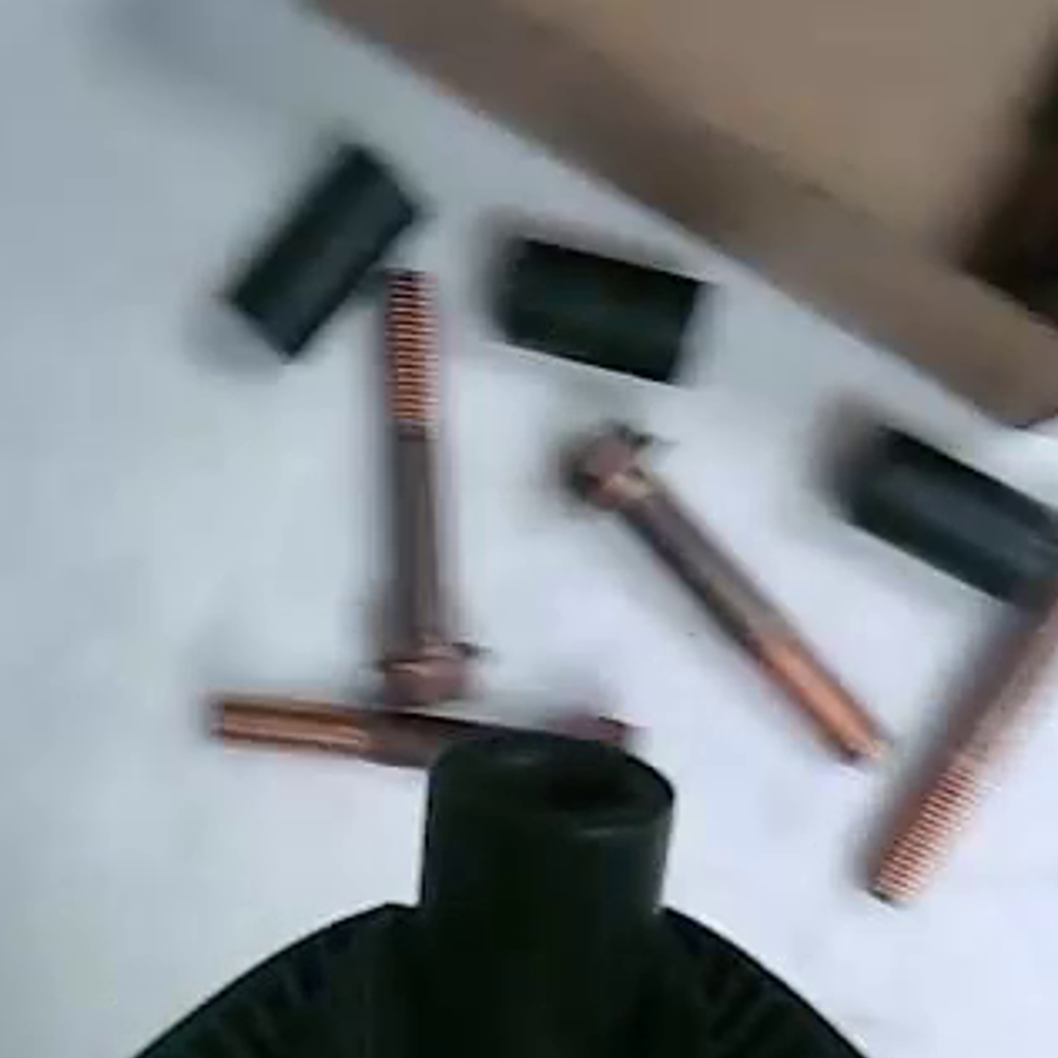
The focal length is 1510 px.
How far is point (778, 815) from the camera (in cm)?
26.4
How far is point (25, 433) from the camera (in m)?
0.259
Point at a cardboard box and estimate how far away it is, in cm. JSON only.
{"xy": [818, 85], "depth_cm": 25.2}
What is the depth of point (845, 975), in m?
0.266
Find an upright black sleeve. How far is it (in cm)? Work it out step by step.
Location: (537, 939)
Edge pixels: (398, 974), (657, 1001)
Apparent span = √((657 - 398)² + (1001 - 974)²) = 260 px
Actual span ≈ 2.2 cm
Distance = focal length · actual span / apparent span = 1510 · 2.2 / 260 = 12.8 cm
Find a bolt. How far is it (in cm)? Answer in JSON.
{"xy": [986, 721], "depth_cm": 25.5}
